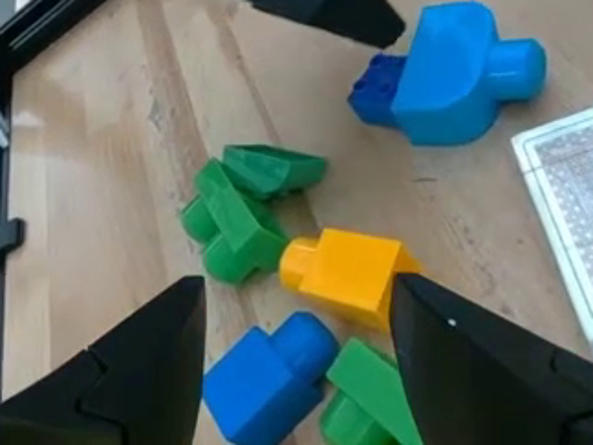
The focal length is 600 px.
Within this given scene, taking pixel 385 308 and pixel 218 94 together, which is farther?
pixel 218 94

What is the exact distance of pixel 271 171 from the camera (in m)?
0.292

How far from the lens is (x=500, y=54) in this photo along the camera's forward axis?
262mm

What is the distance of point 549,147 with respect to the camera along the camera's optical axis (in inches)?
9.54

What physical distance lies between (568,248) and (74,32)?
1.646 feet

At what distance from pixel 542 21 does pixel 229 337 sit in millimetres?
220

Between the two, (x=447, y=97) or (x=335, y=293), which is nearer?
(x=335, y=293)

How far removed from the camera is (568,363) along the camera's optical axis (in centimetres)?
7.3

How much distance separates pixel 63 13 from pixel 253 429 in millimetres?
475

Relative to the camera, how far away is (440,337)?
0.281 ft

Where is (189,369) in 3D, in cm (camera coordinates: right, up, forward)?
(-1.6, -2.1, 8.6)

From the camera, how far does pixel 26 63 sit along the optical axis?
1.892 feet

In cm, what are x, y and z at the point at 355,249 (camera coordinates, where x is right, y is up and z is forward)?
(2.4, -1.1, 24.9)

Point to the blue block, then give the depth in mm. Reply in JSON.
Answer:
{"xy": [451, 70], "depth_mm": 270}

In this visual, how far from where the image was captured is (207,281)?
1.049 ft

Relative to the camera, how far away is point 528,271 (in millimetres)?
243

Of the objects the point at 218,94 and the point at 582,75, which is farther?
the point at 218,94

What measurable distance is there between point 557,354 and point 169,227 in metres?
0.303
